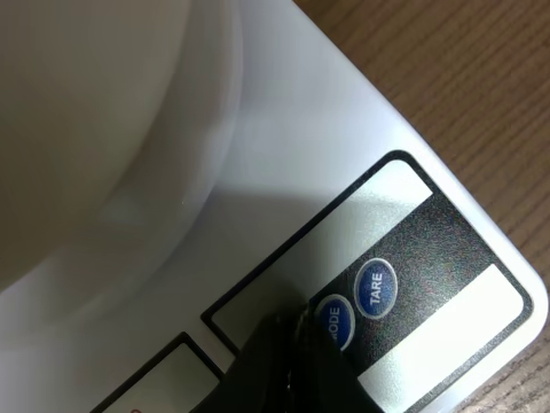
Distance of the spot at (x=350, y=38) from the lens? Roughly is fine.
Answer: 118 millimetres
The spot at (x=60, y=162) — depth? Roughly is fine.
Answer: 98 millimetres
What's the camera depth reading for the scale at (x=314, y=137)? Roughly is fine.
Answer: 94 millimetres
